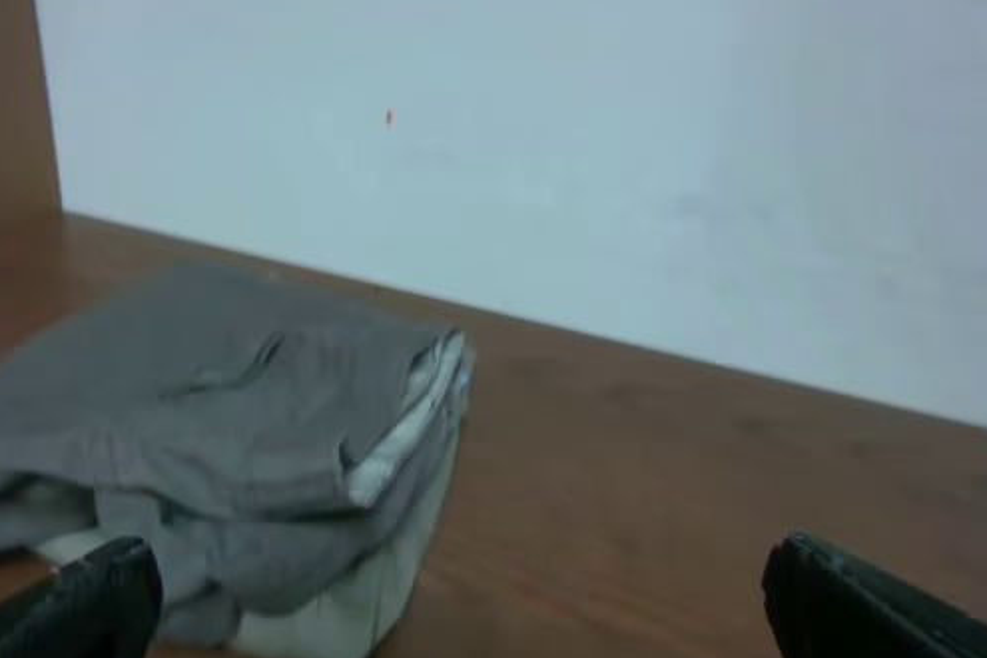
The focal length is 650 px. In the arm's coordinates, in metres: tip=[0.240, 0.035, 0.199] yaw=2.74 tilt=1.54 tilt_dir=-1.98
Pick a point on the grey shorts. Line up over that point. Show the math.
Grey shorts: at (202, 429)
Spot straight below the gripper: below the image
Offset right in the image ≈ -0.098 m
Offset up in the image ≈ 0.172 m
Image right, in the arm's axes = (cos(yaw), sin(yaw)) = (cos(2.74), sin(2.74)) = (-0.920, 0.391)
Image up, in the arm's axes = (-sin(yaw), cos(yaw)) = (-0.391, -0.920)
Move = offset right × image right + offset up × image up = -0.098 × (-0.920, 0.391) + 0.172 × (-0.391, -0.920) = (0.023, -0.197) m
Goal = tip + move = (0.240, 0.035) + (0.023, -0.197) = (0.263, -0.162) m
Distance to move = √(0.023² + (-0.197)²) = 0.198 m
Lined up already (within 0.02 m)? 0.198 ≥ 0.02, so no
